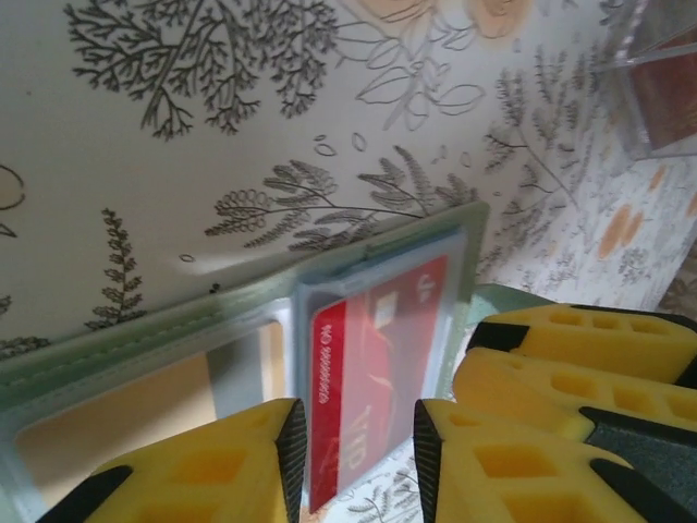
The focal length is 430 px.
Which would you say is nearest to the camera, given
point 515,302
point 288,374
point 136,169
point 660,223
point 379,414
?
point 136,169

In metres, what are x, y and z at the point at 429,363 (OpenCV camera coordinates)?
(0.030, 0.039, 0.162)

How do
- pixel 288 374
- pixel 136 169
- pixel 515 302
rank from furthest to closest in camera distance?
1. pixel 515 302
2. pixel 288 374
3. pixel 136 169

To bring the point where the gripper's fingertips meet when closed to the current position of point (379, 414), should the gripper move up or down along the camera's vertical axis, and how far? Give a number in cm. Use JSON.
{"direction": "down", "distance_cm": 1.9}

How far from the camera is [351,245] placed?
11.8cm

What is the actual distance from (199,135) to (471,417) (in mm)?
73

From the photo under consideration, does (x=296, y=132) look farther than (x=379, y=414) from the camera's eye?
No

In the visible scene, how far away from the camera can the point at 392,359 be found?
0.460 ft

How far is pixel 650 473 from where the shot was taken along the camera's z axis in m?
0.09

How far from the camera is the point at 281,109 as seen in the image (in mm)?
88

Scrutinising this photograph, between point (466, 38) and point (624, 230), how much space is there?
0.25 meters

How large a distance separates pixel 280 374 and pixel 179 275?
0.04 m

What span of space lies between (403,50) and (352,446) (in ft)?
0.40

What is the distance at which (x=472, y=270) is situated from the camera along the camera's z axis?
0.16m

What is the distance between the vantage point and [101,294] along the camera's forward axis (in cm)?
8.0

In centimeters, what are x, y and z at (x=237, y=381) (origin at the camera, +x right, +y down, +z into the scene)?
(-2.8, 2.9, 10.3)

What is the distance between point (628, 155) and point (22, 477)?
0.940 feet

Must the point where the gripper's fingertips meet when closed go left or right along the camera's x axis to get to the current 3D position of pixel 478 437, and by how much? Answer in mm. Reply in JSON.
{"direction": "right", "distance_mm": 20}

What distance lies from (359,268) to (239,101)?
5.4cm

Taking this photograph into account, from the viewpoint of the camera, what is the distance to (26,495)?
8.1cm

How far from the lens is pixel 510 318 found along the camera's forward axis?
0.14 metres

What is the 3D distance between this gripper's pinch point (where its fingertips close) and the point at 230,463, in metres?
0.03

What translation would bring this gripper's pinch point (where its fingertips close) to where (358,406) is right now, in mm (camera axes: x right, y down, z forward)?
(0, 12, 43)

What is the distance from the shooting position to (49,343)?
0.255 ft

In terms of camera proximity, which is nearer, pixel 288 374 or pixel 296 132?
pixel 296 132

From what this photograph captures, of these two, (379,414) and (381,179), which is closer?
(381,179)

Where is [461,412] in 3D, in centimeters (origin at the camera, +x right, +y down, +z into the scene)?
(2.1, 2.9, 8.1)
